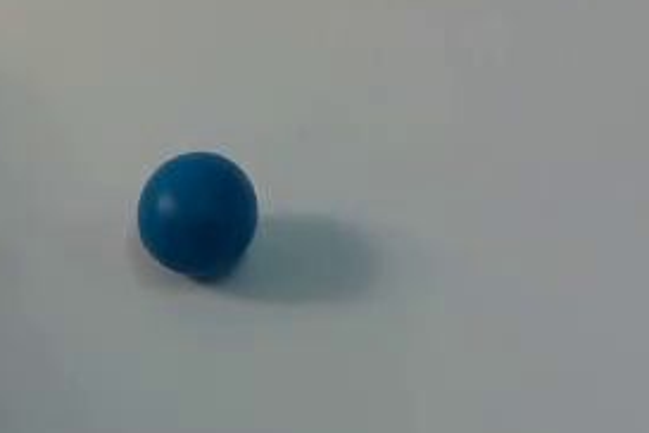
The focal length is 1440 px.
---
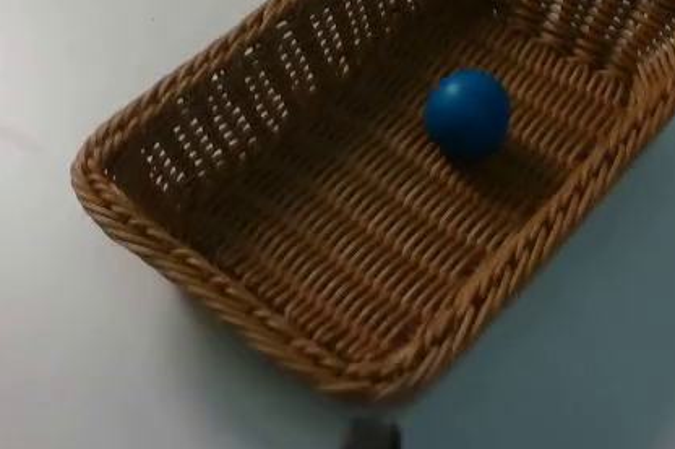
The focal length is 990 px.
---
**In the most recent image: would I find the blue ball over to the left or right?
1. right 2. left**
1

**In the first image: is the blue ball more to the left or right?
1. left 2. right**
1

